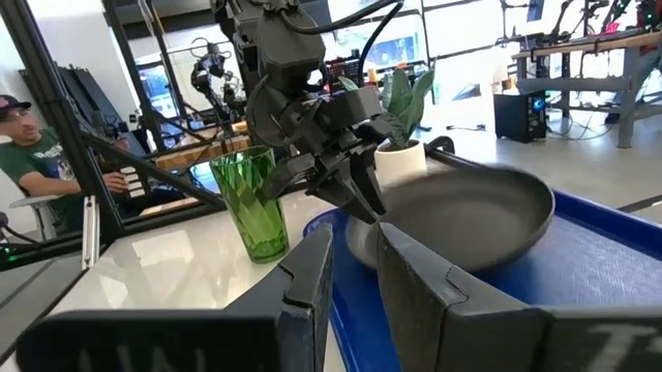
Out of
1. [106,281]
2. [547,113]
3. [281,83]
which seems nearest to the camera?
[281,83]

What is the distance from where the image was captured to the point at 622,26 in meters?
2.882

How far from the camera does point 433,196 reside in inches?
21.57

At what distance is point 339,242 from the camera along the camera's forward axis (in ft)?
1.666

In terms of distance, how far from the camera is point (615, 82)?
2.776 m

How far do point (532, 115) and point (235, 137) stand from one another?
2894mm

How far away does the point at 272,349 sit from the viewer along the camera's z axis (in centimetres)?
3.4

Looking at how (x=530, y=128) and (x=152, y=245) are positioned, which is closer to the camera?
(x=152, y=245)

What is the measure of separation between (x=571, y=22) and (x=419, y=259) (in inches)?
165.50

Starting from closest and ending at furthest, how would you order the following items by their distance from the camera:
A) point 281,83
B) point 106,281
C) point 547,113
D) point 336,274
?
point 281,83 < point 336,274 < point 106,281 < point 547,113

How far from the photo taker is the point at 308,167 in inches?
13.18

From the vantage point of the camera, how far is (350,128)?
0.347 m

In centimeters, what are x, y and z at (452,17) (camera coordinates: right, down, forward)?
(165.3, -228.1, 446.3)

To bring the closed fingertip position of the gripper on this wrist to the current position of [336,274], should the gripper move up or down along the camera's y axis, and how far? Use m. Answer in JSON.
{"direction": "down", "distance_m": 0.094}

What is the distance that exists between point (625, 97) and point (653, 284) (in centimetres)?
333.5

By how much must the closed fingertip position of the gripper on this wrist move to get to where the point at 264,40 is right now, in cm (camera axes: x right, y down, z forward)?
(-7.0, -15.2, 19.7)

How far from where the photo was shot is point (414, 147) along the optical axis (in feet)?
2.125

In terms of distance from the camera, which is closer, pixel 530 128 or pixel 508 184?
pixel 508 184

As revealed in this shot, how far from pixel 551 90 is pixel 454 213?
11.861 ft

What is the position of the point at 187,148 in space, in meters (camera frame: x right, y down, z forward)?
(-0.854, -0.231, 2.010)

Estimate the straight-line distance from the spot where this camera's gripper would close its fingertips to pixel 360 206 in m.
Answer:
0.247

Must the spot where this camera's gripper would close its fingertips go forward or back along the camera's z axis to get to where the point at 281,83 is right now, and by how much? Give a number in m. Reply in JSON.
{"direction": "forward", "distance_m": 0.228}

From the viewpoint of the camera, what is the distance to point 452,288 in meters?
0.066

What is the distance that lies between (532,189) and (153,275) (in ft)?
1.926

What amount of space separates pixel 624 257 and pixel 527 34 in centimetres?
400.4

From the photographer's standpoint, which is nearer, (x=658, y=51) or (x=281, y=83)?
(x=281, y=83)

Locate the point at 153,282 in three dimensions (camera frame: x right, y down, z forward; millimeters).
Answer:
(-277, 151, 524)
